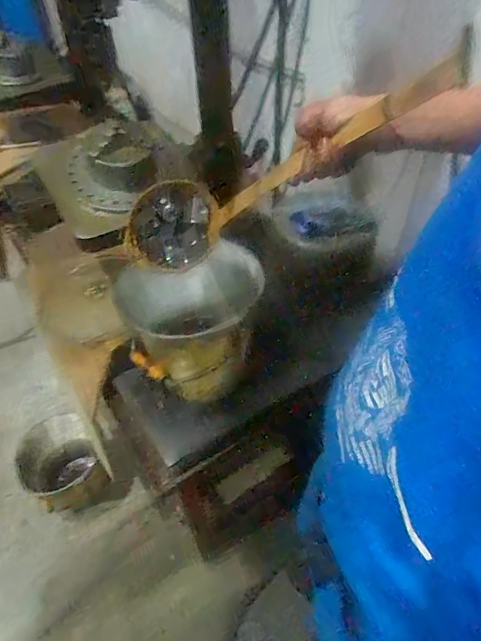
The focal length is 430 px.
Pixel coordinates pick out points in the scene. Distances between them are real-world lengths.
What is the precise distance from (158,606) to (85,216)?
1052 millimetres

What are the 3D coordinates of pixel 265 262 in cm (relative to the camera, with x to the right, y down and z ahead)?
(4.8, -11.0, 82.2)

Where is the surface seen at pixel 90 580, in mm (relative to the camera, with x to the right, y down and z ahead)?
(-418, 724, 1209)

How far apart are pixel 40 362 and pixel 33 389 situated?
0.113 m

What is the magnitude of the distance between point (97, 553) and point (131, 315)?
85.2cm

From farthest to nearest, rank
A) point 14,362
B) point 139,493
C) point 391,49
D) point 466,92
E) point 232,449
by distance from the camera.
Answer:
point 14,362 > point 139,493 > point 391,49 > point 232,449 > point 466,92

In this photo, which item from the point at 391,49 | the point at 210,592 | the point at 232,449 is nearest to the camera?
the point at 232,449

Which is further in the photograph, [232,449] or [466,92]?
[232,449]

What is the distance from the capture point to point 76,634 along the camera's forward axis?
1.117 metres

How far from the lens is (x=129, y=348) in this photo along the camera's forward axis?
822 mm

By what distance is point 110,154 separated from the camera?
0.745 m

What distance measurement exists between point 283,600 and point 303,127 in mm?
1208

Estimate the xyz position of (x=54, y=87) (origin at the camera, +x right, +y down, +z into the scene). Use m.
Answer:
(-0.541, -0.676, 1.267)

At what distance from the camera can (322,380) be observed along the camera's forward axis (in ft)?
2.731

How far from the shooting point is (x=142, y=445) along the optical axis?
2.606 ft

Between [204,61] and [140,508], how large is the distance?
1.219m

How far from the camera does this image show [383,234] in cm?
83.4

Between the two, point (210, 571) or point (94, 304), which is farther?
point (210, 571)

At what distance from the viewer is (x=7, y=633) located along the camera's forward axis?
3.615 ft

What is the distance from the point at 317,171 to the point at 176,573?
3.924 feet

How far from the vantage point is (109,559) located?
1253 millimetres

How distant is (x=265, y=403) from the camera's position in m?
0.825

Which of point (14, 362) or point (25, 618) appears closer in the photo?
point (25, 618)
